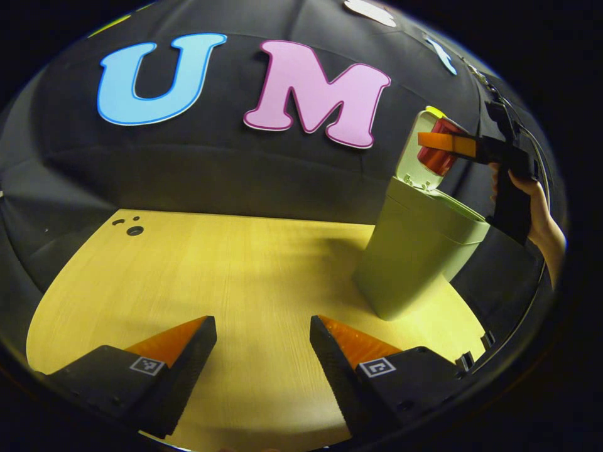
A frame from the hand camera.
**How far off is the surface at <187, 140> from whoever took this picture (meters)?**
0.394

**The surface at <414, 307>: more than 0.2 metres from the lens or not? Answer yes or no.**
yes

**Give the depth of the surface at <368, 327> relative to the camera. Give it in meters.**
0.351

**How far is the surface at <131, 254> from where the picture was taken (meters)?**
0.355

**Give me the range from the camera to the surface at <315, 88>. Give it in meters.**
0.385

